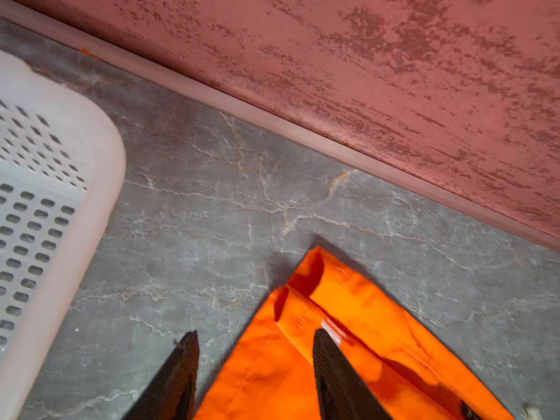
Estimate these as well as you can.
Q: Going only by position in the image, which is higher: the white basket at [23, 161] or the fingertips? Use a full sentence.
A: In the image, the white basket at [23, 161] appears higher than the fingertips.
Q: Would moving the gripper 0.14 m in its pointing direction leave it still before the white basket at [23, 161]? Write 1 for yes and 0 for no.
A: 0
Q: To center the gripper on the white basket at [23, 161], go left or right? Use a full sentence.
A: To line up with the white basket at [23, 161], the gripper must shift left.
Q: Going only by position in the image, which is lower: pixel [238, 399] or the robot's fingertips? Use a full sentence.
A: Pixel [238, 399] is lower in the image.
